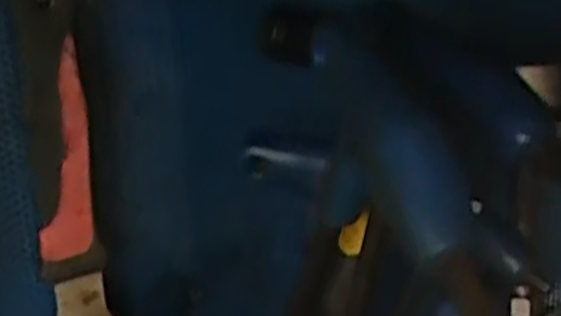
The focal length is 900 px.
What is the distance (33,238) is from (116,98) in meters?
0.08

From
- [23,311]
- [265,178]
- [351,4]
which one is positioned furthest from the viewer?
[23,311]

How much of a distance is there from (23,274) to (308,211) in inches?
5.87

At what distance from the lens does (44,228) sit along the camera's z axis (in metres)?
0.44

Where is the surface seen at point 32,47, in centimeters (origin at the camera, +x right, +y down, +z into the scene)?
(-11.2, -5.0, 41.7)

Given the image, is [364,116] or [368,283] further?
[368,283]

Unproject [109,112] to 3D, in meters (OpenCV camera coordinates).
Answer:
(-0.087, -0.023, 0.465)

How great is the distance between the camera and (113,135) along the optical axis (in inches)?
18.24

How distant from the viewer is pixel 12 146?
1.430 feet

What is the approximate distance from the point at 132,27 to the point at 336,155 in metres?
0.14

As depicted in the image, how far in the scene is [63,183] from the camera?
0.43 metres

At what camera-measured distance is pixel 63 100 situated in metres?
0.42

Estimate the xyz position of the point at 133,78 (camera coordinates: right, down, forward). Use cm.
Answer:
(-7.4, -4.0, 46.3)

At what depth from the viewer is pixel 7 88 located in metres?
0.43

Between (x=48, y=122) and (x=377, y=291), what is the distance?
186 millimetres

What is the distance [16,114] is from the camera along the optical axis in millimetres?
431

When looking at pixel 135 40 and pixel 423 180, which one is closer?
pixel 423 180

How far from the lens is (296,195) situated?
0.40 m

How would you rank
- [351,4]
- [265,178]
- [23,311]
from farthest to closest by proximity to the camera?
[23,311]
[265,178]
[351,4]

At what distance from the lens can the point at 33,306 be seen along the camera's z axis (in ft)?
1.48

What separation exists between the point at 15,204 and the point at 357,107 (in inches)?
7.55

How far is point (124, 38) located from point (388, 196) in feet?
0.54

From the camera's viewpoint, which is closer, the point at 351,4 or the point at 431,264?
the point at 351,4
